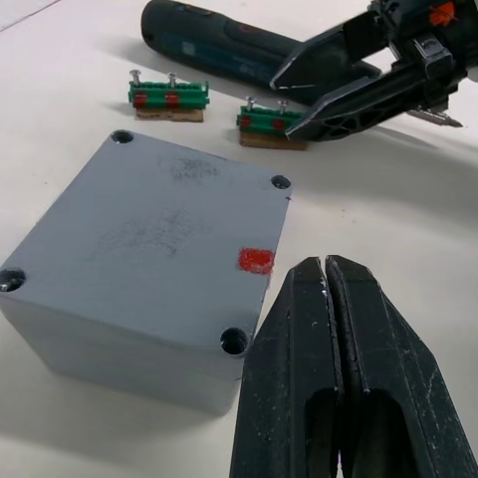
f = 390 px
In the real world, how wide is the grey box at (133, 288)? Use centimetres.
Looks like 7.1 centimeters.

